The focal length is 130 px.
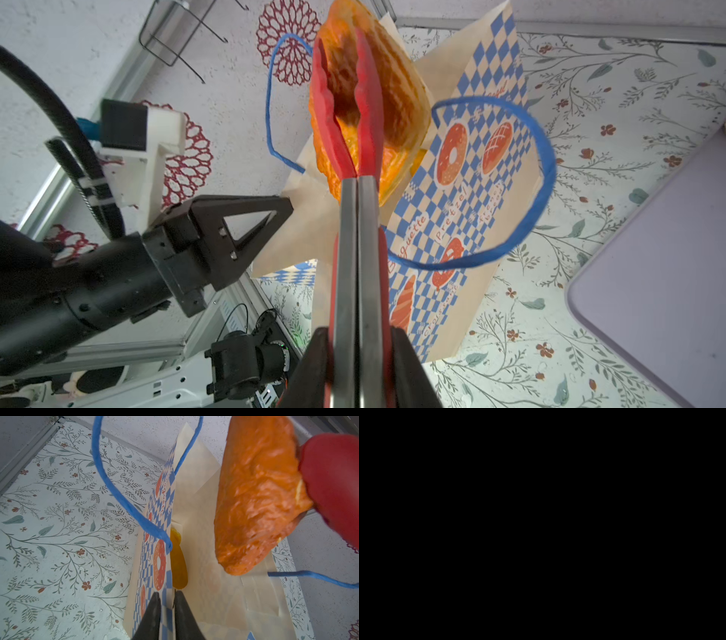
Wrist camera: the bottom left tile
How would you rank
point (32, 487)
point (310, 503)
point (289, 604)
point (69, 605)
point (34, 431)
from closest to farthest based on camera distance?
point (310, 503)
point (69, 605)
point (32, 487)
point (34, 431)
point (289, 604)

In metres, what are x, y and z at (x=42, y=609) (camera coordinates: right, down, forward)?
(-0.251, 0.155, 0.249)

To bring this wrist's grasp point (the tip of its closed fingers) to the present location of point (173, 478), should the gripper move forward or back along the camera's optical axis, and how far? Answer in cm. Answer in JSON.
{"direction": "forward", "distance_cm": 2.8}

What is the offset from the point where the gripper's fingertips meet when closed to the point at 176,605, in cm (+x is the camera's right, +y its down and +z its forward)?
(0.5, -0.6, -1.7)

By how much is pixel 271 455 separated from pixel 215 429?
46.1cm

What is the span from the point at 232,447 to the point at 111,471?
1.378 feet

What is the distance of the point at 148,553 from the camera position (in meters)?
0.156

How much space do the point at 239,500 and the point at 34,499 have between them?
0.441m

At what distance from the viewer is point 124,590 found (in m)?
0.315

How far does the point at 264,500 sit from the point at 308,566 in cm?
87.0

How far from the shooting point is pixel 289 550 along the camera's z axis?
2.178 ft

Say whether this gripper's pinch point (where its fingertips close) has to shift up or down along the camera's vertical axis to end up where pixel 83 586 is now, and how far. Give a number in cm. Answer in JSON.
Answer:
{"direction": "down", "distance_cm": 7.7}

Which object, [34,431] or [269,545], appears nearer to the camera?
[269,545]

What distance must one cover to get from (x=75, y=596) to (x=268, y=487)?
37.1 centimetres

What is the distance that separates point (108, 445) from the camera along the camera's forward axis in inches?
17.81

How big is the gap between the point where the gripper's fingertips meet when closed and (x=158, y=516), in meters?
0.078

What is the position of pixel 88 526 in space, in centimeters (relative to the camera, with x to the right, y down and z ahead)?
(-21.3, -0.2, 33.4)

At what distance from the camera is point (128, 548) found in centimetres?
35.3

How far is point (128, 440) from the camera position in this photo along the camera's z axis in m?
0.501

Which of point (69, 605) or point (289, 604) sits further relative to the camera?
point (289, 604)

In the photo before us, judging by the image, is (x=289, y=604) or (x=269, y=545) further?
(x=289, y=604)

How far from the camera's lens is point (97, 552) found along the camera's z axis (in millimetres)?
320

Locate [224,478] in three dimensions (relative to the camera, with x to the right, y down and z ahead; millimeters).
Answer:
(44, -36, 99)

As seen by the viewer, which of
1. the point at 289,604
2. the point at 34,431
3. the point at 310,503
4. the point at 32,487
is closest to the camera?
the point at 310,503

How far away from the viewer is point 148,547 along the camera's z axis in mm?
166

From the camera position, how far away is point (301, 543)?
2.244 ft

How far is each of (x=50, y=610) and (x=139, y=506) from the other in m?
0.309
